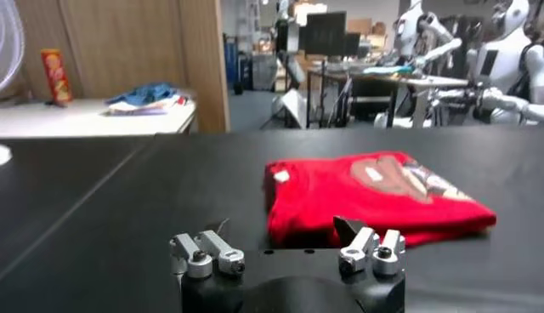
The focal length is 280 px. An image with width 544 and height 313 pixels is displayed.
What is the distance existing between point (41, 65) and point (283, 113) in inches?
116.65

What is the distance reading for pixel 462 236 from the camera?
337mm

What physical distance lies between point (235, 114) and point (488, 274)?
13.440 feet

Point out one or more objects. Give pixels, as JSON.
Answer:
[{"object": "folded shirt", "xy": [374, 197]}]

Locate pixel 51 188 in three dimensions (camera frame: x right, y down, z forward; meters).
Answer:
(-0.365, 0.051, 0.456)

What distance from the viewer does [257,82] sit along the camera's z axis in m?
6.364

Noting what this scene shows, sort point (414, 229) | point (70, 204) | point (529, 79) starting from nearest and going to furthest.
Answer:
point (414, 229)
point (70, 204)
point (529, 79)

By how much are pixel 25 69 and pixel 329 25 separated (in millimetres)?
1909

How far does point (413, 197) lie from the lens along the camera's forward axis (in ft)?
1.185

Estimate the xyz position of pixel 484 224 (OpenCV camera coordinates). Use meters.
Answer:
(0.260, 0.081, 0.338)

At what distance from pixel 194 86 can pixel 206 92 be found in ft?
0.614

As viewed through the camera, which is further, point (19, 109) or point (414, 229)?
point (19, 109)

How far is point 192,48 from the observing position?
1.279m

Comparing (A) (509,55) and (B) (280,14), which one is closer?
(A) (509,55)

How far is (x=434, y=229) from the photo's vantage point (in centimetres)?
33.0

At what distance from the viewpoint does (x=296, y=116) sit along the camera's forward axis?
335.7cm

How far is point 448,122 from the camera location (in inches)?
134.63

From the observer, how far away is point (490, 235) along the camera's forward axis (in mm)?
341
